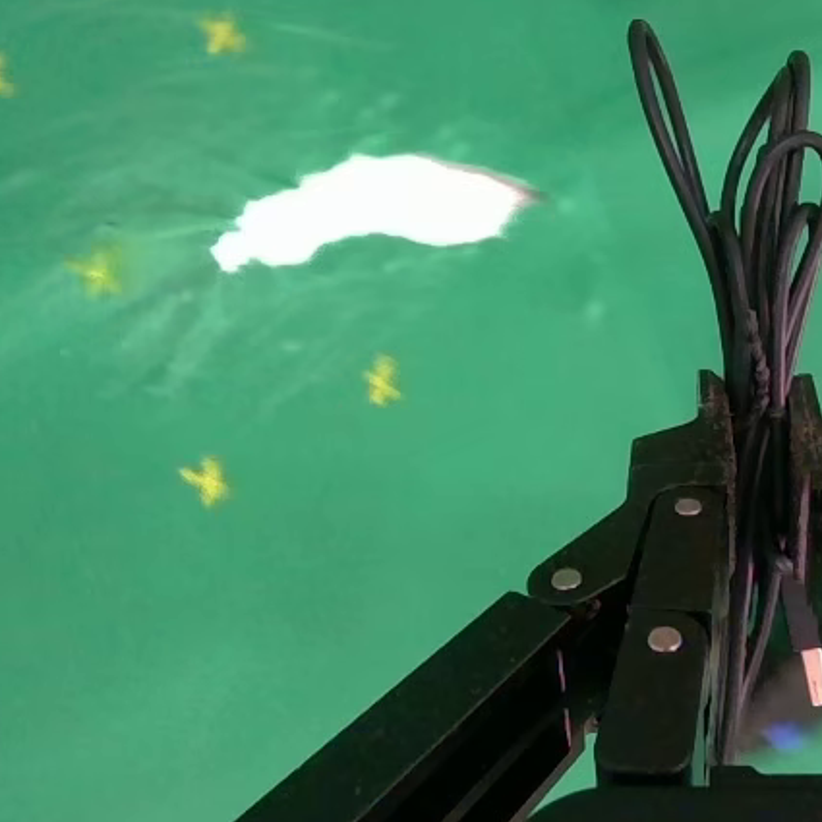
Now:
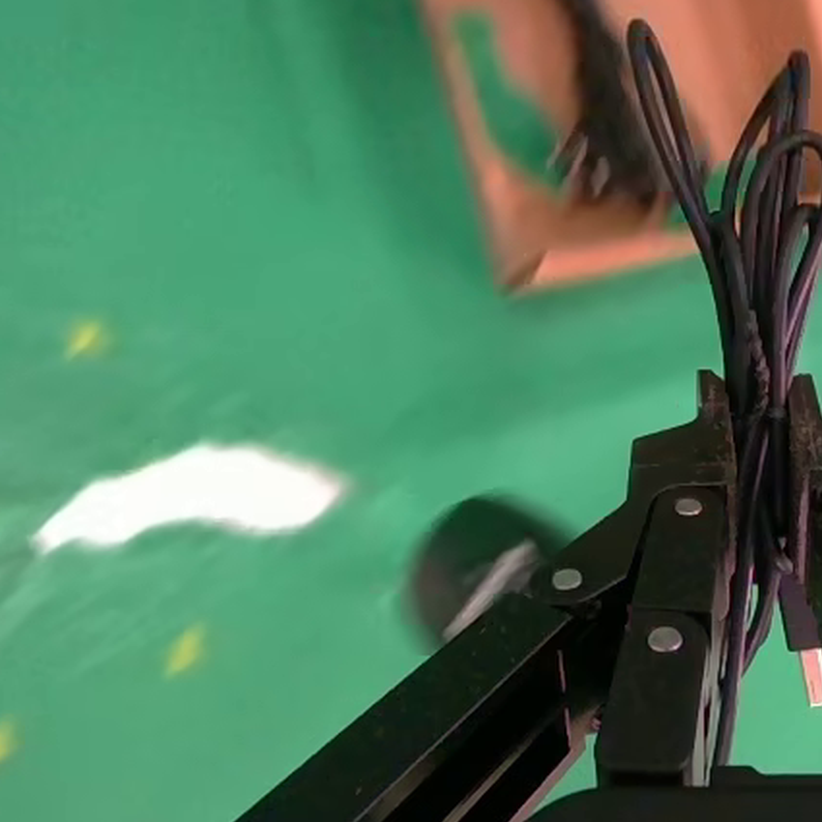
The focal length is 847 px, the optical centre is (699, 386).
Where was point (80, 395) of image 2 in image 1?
[229, 98]
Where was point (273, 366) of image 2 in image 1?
[427, 53]
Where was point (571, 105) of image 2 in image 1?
out of view
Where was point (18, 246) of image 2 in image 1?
out of view
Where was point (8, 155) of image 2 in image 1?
out of view
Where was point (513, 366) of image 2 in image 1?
[697, 39]
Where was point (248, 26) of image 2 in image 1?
out of view
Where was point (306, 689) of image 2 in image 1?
[514, 420]
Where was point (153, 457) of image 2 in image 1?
[315, 164]
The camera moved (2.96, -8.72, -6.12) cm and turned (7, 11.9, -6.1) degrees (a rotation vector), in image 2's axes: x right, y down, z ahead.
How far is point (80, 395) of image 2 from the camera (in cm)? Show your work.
Same point in image 1: (229, 98)
Lens distortion: too large to triangulate
Depth by eye: about 31.7 cm
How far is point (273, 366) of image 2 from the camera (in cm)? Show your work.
Same point in image 1: (427, 53)
Lens distortion: small
Without the rotation = (427, 53) rotated by (-7, -11.9, 6.1) degrees = (268, 107)
Shift in y = 107 - 366 = -259 px
Pixels from centre = 107 - 386 = -279 px
Depth = (focal length * move down - pixels from centre * move ahead) / shift = (847 * (-8.72) - (-279) * (-6.12)) / (-259) = (-7385.84 - 1707.48) / (-259) = -9093.32 / (-259) = 35.1 cm
